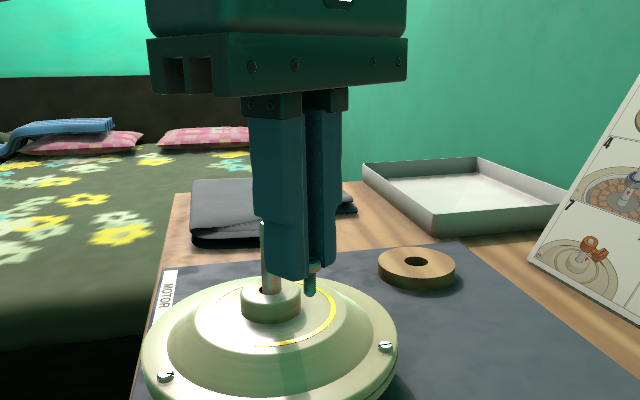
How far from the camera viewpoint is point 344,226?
2.502ft

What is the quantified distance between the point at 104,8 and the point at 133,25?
165 mm

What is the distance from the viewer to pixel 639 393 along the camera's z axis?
0.37m

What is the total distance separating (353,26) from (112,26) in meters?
2.86

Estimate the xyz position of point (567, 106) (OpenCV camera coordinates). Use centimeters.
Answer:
(44.8, -16.9, 86.8)

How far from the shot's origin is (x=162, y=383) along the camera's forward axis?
314 mm

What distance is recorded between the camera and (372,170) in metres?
0.95

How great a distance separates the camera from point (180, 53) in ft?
0.54

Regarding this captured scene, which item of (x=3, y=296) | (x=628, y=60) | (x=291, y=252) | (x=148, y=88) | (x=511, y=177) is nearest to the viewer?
(x=291, y=252)

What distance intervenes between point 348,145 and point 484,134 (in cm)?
118.2

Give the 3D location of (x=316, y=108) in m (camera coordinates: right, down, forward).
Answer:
(-0.002, -0.041, 0.213)

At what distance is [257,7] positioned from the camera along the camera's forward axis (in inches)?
6.05

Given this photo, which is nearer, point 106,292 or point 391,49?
point 391,49

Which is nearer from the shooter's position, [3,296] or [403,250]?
[403,250]

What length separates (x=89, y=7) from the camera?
8.537 feet

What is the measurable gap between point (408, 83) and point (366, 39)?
1.41 m

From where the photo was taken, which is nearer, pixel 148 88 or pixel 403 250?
pixel 403 250

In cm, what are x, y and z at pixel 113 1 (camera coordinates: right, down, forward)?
(-112.7, -108.3, 261.9)

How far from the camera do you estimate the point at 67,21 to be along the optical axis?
259.8 centimetres

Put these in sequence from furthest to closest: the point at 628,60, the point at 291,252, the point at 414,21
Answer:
the point at 414,21
the point at 628,60
the point at 291,252

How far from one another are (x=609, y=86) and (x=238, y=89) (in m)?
0.81

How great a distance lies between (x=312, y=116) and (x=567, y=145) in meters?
0.81

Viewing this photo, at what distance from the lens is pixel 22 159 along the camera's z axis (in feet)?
7.89
